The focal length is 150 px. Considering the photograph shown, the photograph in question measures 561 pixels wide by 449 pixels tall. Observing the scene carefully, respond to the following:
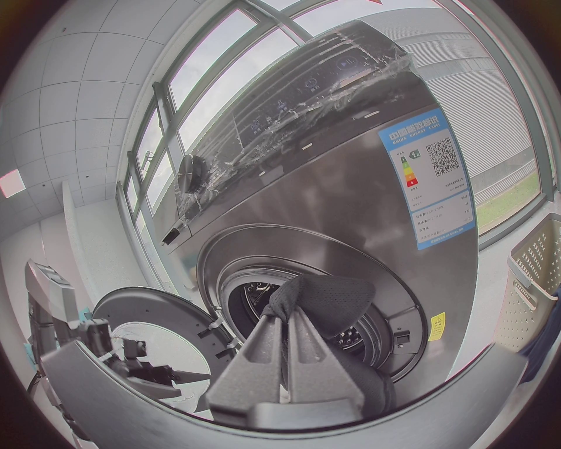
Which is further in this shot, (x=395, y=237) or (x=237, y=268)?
(x=237, y=268)

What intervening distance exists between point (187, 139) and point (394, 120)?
179.6 cm

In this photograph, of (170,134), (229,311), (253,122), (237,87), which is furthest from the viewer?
(170,134)

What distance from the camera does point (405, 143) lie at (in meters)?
0.092

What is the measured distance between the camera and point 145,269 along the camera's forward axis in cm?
243.0

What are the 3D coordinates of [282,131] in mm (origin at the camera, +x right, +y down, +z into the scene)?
(1, -86, 127)

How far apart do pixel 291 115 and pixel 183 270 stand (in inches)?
16.07

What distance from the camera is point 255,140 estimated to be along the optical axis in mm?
142

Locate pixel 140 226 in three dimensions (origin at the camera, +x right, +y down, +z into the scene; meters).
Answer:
(-2.674, 0.033, 2.256)

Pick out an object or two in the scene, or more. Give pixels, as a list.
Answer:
- bunched cloth [327,298]

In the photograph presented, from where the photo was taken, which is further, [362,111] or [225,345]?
[225,345]

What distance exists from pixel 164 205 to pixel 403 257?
0.424 meters

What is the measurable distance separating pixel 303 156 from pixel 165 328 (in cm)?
45.7

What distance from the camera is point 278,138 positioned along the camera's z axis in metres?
0.131

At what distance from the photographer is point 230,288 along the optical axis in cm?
26.2

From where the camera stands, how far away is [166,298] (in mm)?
286

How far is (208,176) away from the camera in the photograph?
188 millimetres

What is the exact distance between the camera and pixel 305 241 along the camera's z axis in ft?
0.544
